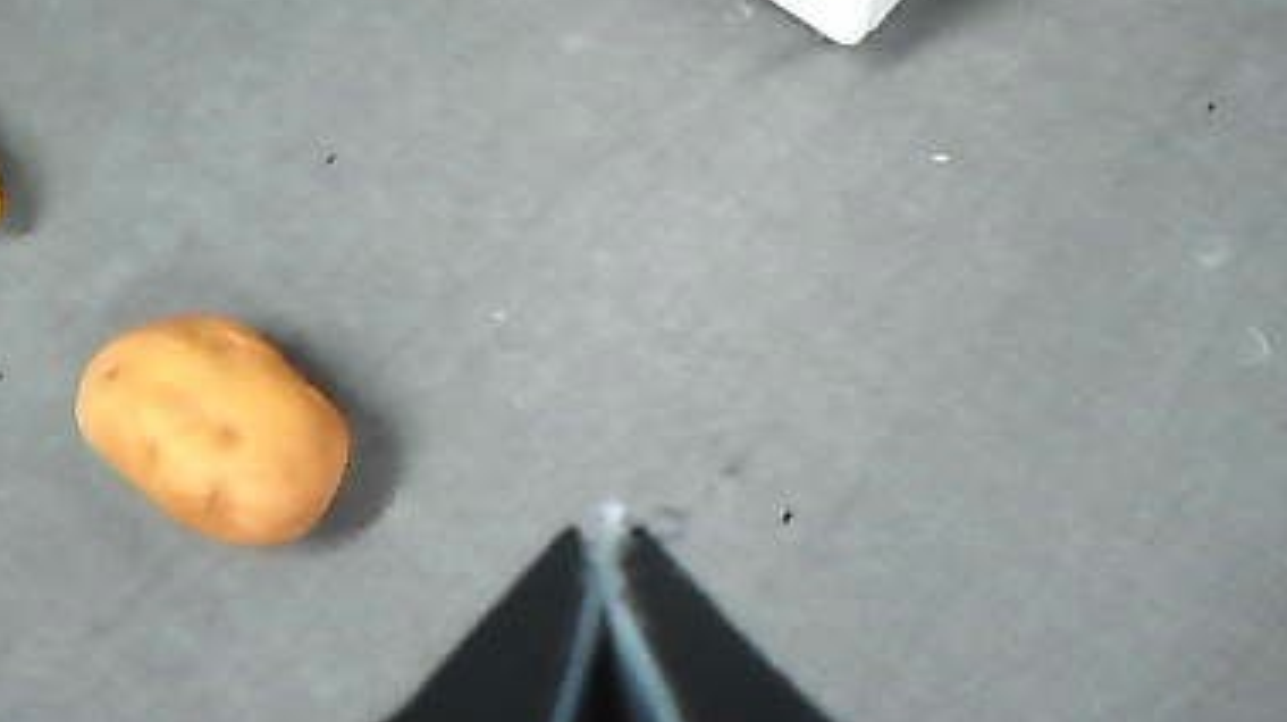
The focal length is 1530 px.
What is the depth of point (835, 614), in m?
0.511
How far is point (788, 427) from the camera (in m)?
0.539
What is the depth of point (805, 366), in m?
0.549
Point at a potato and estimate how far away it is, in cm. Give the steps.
Position in the image: (192, 406)
Edge pixels: (120, 339), (319, 520)
Span in pixels = sqrt((319 - 120)**2 + (520 - 339)**2) = 269 px
Real span ~ 8.7 cm
Distance = focal length * real span / span in pixels = 1530 * 8.7 / 269 = 49.5 cm
